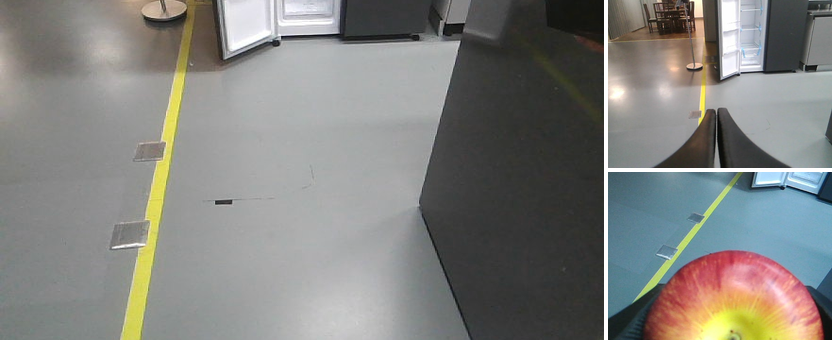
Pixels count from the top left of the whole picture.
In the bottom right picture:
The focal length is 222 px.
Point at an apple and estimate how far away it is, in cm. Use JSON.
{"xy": [734, 311], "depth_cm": 8.6}
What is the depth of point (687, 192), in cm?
218.1
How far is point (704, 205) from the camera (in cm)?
207.0
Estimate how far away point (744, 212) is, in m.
2.06
